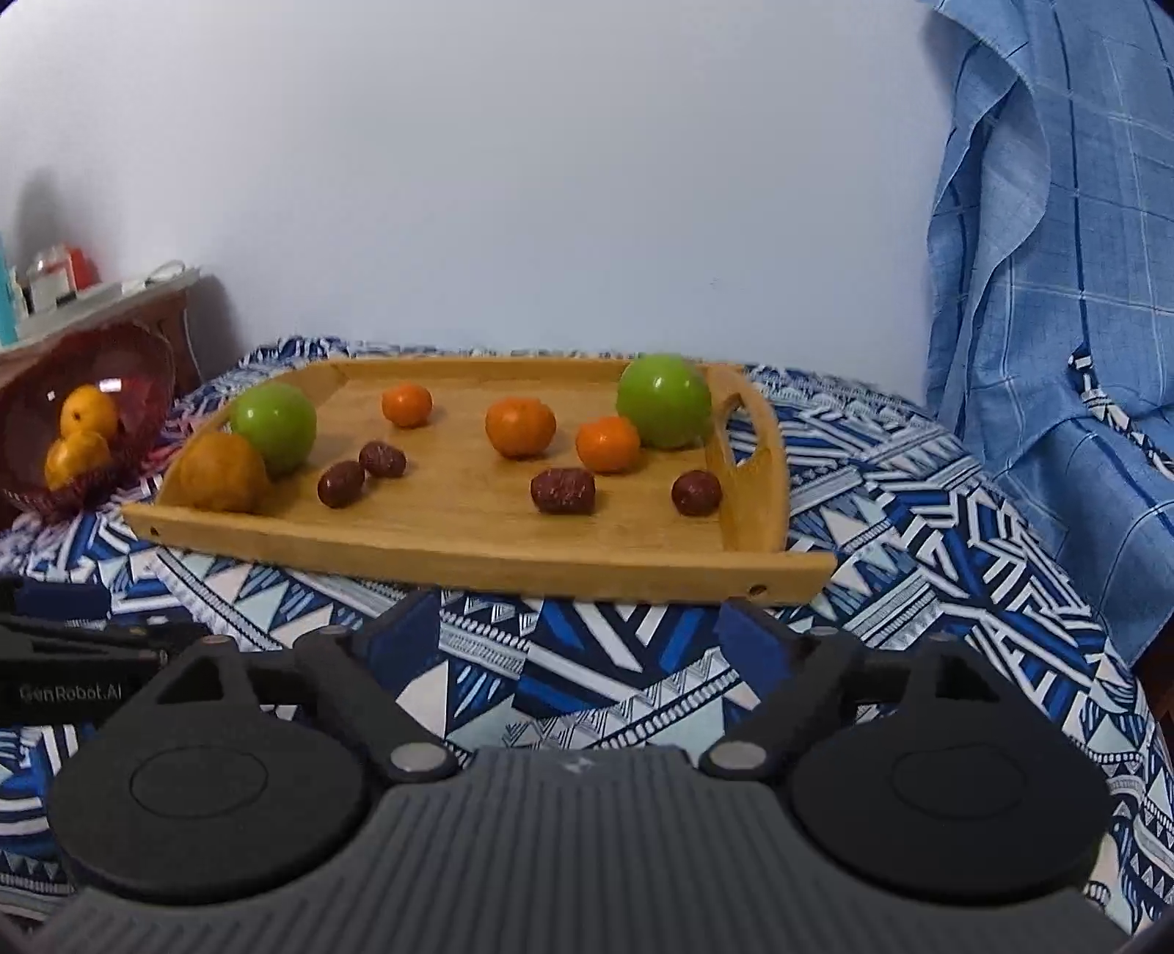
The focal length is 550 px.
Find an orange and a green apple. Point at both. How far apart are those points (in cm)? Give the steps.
Orange: at (519, 425), depth ≈ 30.3 cm
Green apple: at (662, 395), depth ≈ 30.7 cm
Difference across the image ≈ 8.2 cm
Depth difference = 30.7 - 30.3 = 0.4 cm
Distance = √(difference across the image² + depth difference²) = √(8.2² + 0.4²) = 8.2 cm
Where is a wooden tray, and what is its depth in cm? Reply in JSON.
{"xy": [458, 521], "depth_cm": 26.6}
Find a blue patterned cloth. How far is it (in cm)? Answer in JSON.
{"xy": [931, 548], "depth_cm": 25.9}
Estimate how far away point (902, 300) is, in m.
0.53
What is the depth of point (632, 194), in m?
0.52
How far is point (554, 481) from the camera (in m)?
0.26
